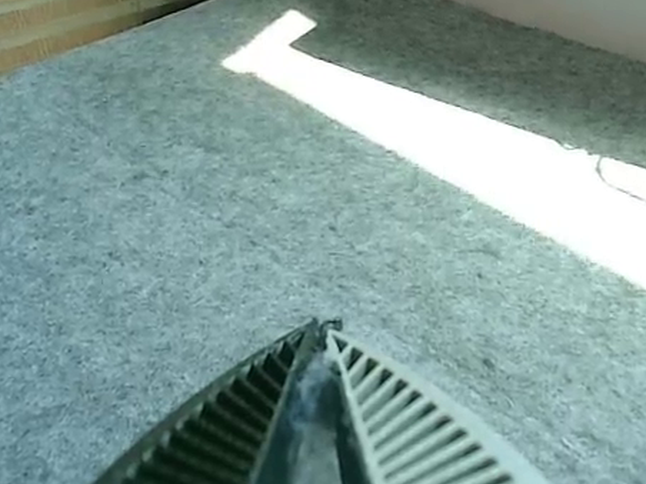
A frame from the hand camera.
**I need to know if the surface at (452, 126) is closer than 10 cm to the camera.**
No

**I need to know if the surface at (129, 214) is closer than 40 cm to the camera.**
Yes

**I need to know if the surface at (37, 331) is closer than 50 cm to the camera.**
Yes

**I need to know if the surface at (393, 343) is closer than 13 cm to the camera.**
No

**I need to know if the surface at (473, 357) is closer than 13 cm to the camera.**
No

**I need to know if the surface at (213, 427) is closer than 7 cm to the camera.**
No

